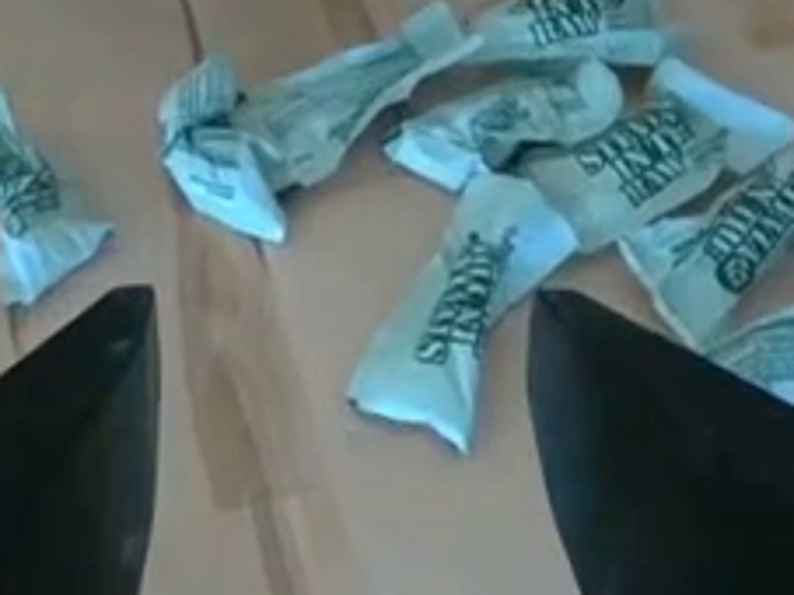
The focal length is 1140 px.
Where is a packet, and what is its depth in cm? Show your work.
Position in the image: (508, 239)
Opposite edges: (405, 422), (530, 188)
Span in pixels = √((530 - 405)² + (422 - 188)²) = 265 px
Real span ≈ 5.6 cm
Distance = focal length · real span / span in pixels = 1140 · 5.6 / 265 = 24.1 cm
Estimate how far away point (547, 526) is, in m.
0.21
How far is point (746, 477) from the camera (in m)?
0.07
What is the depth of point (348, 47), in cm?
28.3
